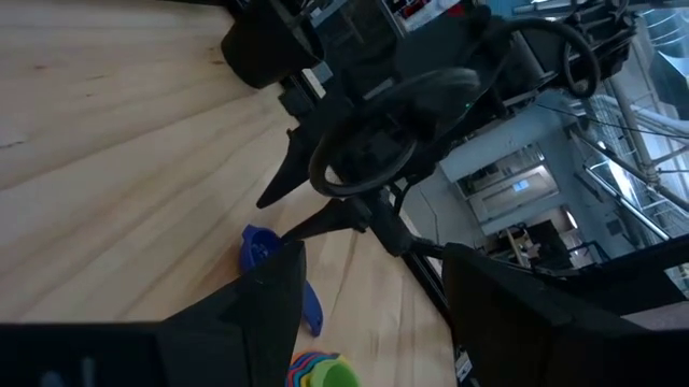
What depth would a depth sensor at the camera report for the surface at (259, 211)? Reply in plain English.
It's about 36.8 cm away.
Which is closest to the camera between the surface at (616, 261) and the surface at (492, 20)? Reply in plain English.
The surface at (492, 20) is in front.
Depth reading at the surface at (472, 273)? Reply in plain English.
8.5 cm, roughly.
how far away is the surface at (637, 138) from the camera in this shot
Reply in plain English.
357.2 cm.
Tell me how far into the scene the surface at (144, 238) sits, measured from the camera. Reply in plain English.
The depth is 24.3 cm.
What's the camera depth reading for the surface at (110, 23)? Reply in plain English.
Its depth is about 31.1 cm.
